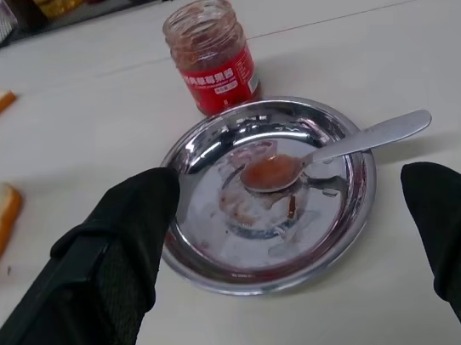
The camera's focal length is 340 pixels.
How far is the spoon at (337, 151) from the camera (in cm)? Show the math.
Real size ≈ 12.5 cm
Edge pixels: (243, 183), (430, 121)
Size in pixels = √((430 - 243)² + (183 - 121)²) = 197 px
Depth = focal length · real size / size in pixels = 340 · 12.5 / 197 = 21.6 cm
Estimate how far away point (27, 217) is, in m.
0.272
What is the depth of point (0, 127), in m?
0.373
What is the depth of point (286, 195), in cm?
22.2
